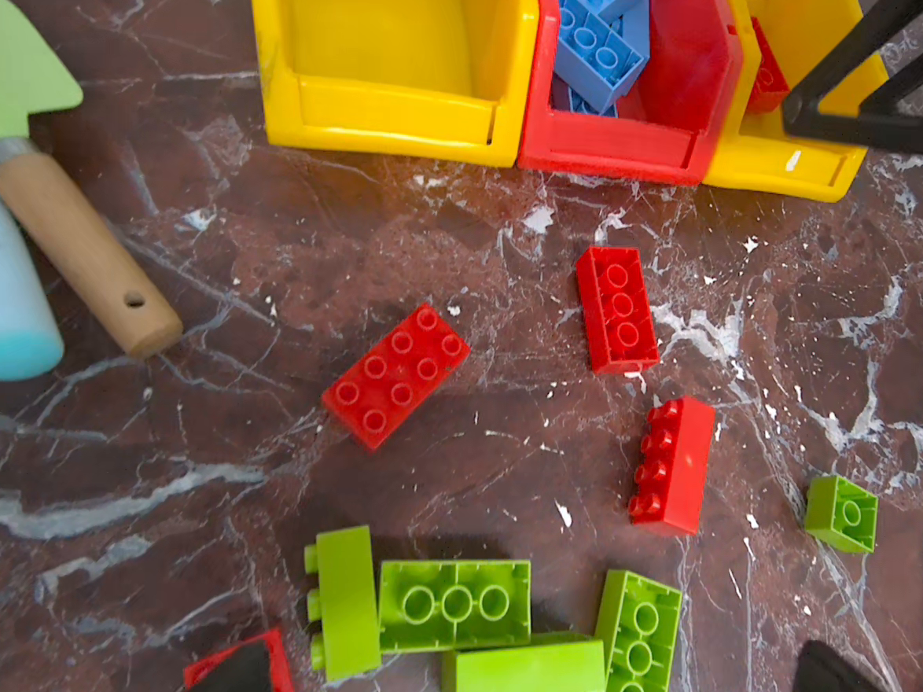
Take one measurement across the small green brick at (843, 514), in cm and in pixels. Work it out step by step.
Real size ≈ 4.1 cm
Edge pixels: (806, 509), (876, 519)
Size in the image = sqrt((876 - 806)^2 + (519 - 509)^2) = 71 px
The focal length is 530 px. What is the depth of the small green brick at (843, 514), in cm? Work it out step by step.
Distance = focal length * real size / size in the image = 530 * 4.1 / 71 = 30.6 cm
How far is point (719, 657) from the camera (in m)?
0.28
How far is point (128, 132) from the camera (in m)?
0.25
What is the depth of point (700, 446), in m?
0.27
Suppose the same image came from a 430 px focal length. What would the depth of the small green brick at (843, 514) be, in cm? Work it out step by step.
Distance = focal length * real size / size in the image = 430 * 4.1 / 71 = 24.8 cm
